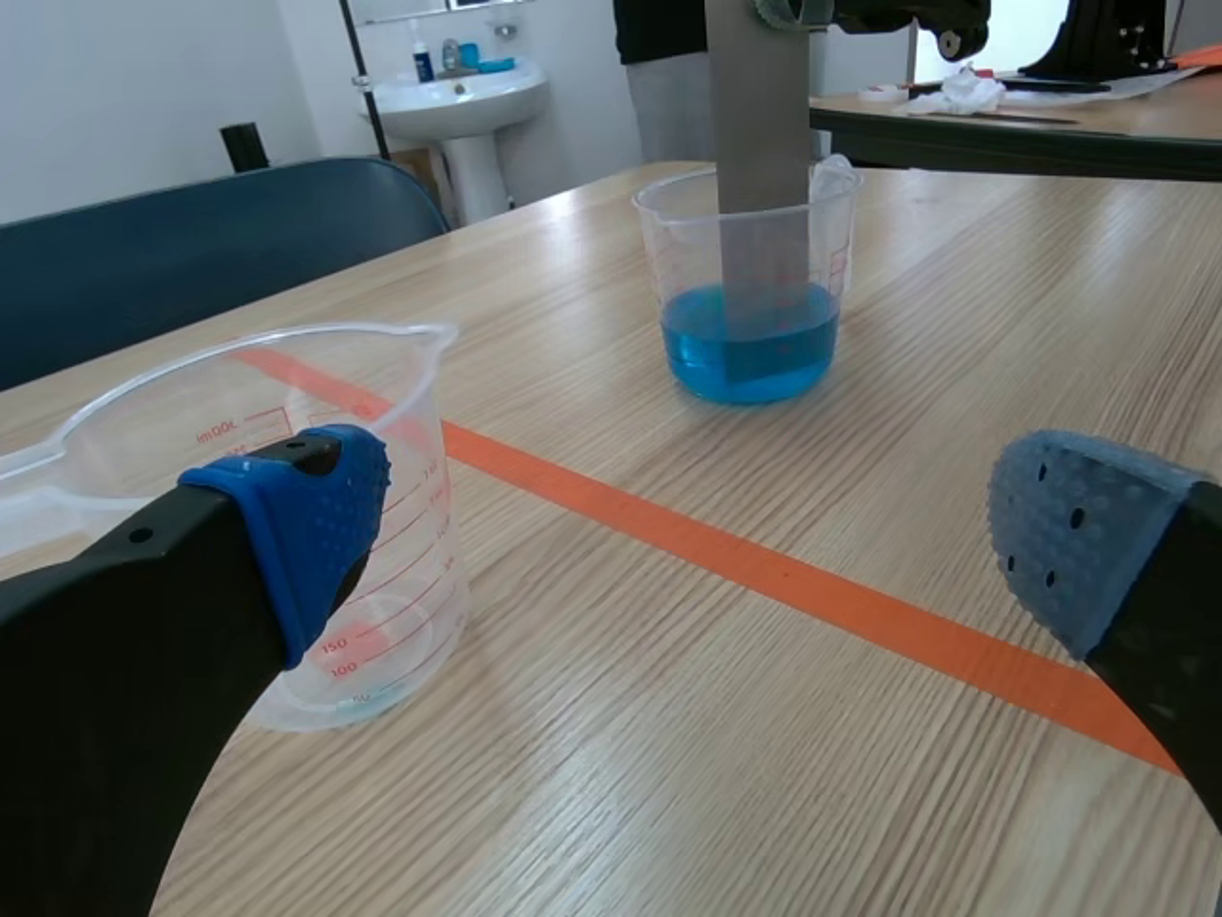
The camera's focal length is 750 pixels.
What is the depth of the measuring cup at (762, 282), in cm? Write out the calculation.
Physical size ≈ 8.0 cm
Endpoints: (655, 293), (848, 274)
Size in pixels = √((848 − 655)² + (293 − 274)²) = 194 px
Distance = focal length × physical size / size in pixels = 750 × 8.0 / 194 = 30.9 cm
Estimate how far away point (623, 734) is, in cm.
18.8
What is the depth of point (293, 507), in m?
0.09
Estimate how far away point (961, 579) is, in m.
0.22
